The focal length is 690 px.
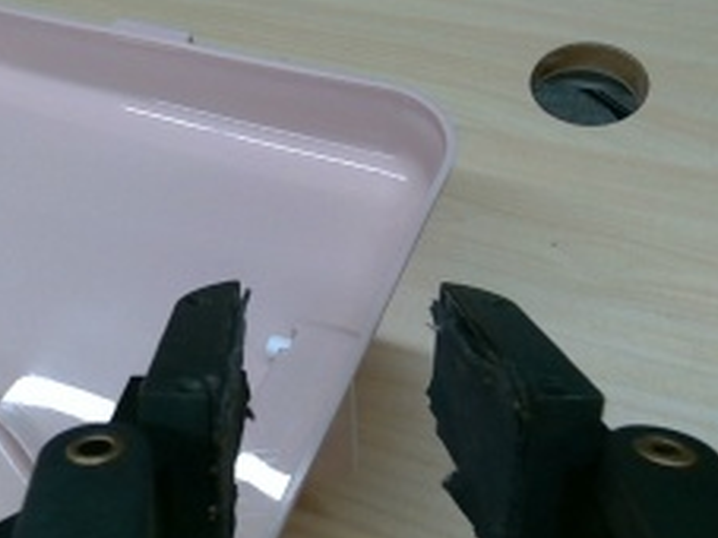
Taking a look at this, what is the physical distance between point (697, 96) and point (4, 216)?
0.926 feet

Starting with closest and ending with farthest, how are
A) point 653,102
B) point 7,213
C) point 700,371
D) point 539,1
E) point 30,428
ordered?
point 30,428
point 7,213
point 700,371
point 653,102
point 539,1

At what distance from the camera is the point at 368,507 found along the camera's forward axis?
239mm

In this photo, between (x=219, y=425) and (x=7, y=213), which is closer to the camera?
(x=219, y=425)

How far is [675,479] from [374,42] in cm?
31.1

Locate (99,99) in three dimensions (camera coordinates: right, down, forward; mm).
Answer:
(-91, -59, 233)

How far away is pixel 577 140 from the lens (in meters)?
0.307

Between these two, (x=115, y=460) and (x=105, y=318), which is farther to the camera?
(x=105, y=318)

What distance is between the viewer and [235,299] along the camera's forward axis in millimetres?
96

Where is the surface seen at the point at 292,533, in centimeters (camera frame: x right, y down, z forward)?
(-2.3, 9.2, 23.6)

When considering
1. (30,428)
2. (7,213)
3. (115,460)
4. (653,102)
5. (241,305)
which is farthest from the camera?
(653,102)

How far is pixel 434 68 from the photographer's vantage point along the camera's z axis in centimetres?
33.6

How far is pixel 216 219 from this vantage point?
204 millimetres

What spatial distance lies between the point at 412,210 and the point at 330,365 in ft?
0.196

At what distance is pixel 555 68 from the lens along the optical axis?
33.8cm

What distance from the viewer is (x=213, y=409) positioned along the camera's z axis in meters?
0.072

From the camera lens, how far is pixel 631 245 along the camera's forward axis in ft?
0.921

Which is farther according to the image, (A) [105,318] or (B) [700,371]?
(B) [700,371]

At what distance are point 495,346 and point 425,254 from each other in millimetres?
202

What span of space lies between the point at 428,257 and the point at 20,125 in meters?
0.163

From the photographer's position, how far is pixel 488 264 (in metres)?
0.282

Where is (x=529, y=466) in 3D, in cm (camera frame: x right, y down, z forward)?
(1.8, 2.1, 7.5)

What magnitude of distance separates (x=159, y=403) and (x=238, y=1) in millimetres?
344
